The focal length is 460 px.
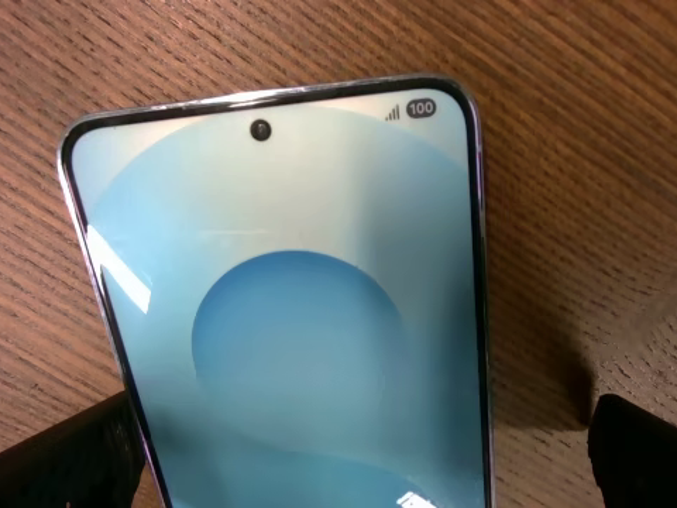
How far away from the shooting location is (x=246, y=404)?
94 mm

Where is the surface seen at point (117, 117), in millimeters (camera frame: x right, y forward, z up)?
(-39, 84, 24)

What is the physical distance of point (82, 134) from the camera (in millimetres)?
84

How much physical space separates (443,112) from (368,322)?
4.0cm

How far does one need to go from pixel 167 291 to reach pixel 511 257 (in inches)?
2.63

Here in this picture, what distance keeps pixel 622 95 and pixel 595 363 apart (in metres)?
0.055

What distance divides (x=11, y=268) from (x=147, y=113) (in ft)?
0.143

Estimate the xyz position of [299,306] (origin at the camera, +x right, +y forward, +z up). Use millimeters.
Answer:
(-7, 86, -10)

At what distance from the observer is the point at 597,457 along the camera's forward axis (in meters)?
0.089

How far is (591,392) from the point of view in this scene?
0.314ft

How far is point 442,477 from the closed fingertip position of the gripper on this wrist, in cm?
2.0

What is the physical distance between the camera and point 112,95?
8.6cm

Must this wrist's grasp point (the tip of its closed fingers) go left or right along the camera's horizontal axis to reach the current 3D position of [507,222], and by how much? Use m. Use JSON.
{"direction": "right", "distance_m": 0.026}

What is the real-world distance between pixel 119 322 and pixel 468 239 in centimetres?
6.9

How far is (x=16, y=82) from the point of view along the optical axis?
8.7 cm

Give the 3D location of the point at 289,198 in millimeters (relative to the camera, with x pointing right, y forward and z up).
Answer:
(-8, 81, 10)

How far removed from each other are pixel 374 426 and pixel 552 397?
0.131 feet

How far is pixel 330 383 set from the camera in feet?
0.297

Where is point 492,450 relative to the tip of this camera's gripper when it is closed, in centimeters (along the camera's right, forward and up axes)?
(2.7, 0.4, -1.0)

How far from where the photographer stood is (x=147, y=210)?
8.4 cm

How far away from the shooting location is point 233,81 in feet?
0.276
